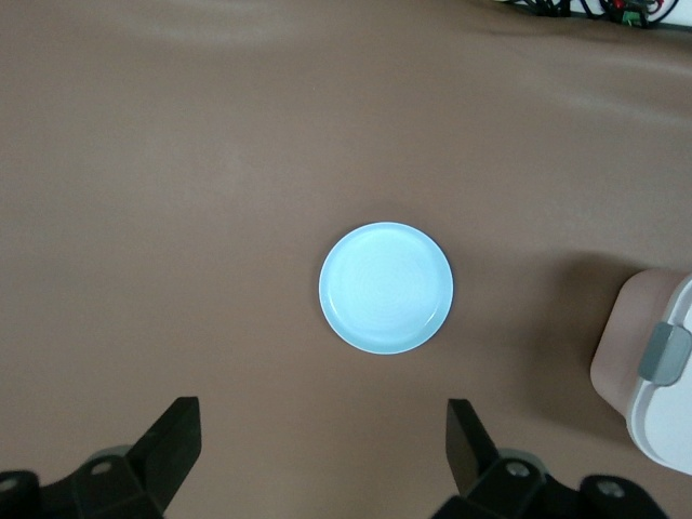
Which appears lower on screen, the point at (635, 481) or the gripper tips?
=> the point at (635, 481)
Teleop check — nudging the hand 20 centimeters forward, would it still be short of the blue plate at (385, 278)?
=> yes
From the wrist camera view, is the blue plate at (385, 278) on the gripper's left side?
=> no
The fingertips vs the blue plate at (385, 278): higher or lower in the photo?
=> lower
